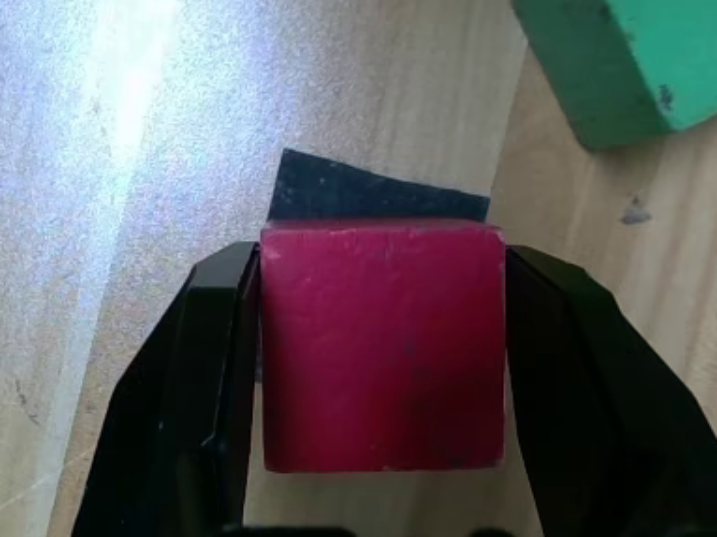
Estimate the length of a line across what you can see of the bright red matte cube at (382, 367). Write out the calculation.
Physical span: about 4.3 cm
Edge pixels: (382, 221), (382, 470)
Apparent span = 470 - 221 = 249 px
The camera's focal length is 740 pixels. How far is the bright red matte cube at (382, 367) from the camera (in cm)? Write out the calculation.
Depth = focal length * physical span / apparent span = 740 * 4.3 / 249 = 12.8 cm
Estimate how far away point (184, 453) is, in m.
0.078
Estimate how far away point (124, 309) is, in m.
0.172
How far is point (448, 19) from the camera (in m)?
0.173
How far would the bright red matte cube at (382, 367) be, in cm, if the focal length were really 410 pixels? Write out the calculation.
Depth = focal length * physical span / apparent span = 410 * 4.3 / 249 = 7.1 cm
